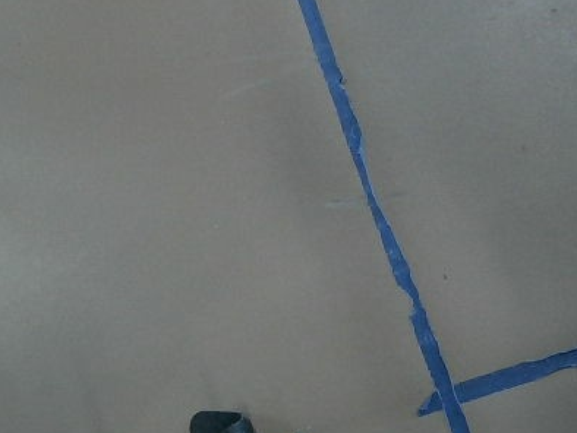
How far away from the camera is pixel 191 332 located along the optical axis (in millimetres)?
418

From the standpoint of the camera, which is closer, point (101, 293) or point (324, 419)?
point (324, 419)

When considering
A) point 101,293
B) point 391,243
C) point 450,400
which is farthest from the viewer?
point 101,293

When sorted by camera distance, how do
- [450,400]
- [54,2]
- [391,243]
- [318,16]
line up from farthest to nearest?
[54,2]
[318,16]
[391,243]
[450,400]

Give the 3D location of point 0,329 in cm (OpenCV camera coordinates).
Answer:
(-20.7, 8.3, 50.5)

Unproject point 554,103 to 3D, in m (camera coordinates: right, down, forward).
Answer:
(0.126, -0.054, 0.316)

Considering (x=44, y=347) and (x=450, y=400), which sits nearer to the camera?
(x=450, y=400)

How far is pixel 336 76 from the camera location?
0.377m

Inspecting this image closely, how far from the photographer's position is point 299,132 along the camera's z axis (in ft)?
1.269

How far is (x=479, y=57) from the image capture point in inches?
13.24

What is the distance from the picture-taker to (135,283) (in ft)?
1.452

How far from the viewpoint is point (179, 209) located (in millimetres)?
428

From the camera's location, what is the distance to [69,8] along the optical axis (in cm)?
48.5

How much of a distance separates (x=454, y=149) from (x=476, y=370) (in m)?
0.112

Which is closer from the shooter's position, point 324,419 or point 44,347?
point 324,419

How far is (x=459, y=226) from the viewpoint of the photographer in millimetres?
336

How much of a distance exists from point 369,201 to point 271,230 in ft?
0.208

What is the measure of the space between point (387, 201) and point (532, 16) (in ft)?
0.375

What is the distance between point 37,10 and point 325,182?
0.864 ft

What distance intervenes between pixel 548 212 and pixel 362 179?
10.0 centimetres

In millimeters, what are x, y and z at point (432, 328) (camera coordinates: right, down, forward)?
(74, 57, 339)

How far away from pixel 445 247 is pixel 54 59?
0.309 m

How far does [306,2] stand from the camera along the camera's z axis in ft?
1.278
